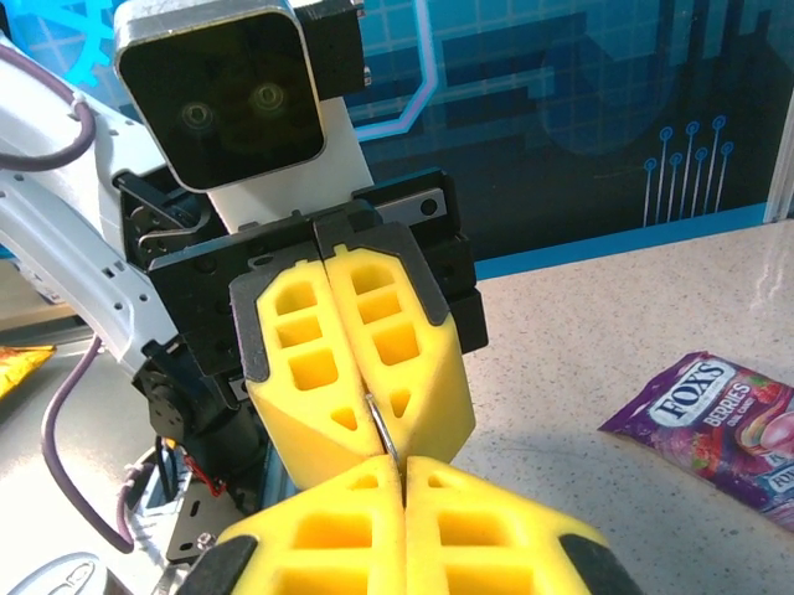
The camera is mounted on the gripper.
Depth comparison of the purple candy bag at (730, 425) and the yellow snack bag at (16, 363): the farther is the yellow snack bag.
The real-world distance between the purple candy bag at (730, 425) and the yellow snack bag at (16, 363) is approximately 0.793 m.
